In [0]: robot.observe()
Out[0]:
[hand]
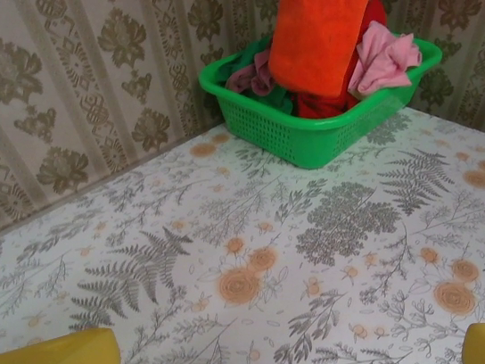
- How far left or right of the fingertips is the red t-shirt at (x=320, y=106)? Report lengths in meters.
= right: 0.050
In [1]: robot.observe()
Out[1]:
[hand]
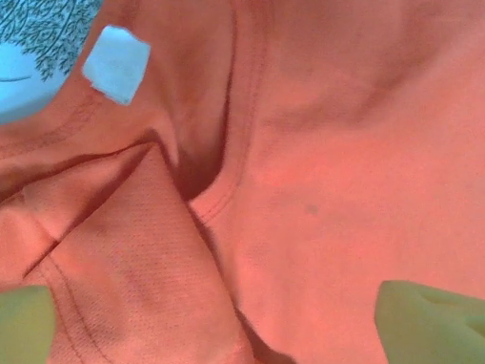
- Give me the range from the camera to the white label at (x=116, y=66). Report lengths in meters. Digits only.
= 0.144
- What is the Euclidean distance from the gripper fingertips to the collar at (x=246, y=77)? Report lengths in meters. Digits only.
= 0.098
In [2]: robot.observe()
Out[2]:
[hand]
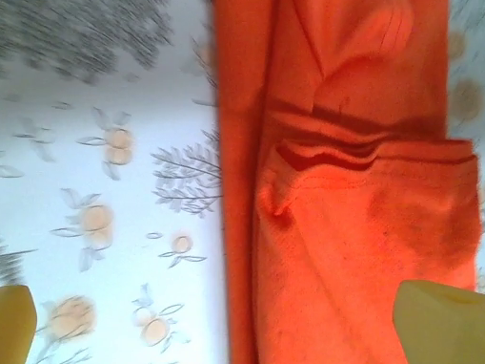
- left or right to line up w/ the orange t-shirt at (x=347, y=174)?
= right
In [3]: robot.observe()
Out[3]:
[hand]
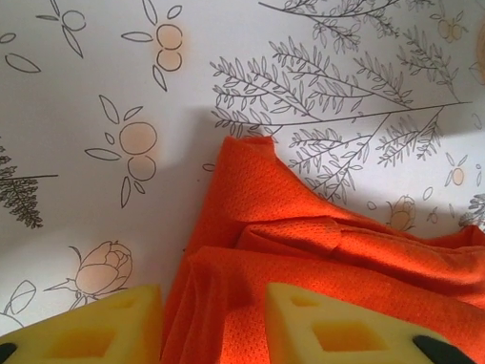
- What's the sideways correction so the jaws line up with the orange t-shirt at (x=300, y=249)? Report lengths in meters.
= right: 0.028
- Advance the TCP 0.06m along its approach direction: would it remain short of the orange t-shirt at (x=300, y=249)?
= no
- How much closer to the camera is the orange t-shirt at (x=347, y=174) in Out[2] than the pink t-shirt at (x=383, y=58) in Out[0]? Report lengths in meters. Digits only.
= 0.270
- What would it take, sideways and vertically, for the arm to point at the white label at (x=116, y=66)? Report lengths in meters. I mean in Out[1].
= left: 0.038 / up: 0.043
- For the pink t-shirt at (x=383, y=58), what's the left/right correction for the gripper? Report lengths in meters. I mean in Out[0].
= right: 0.126
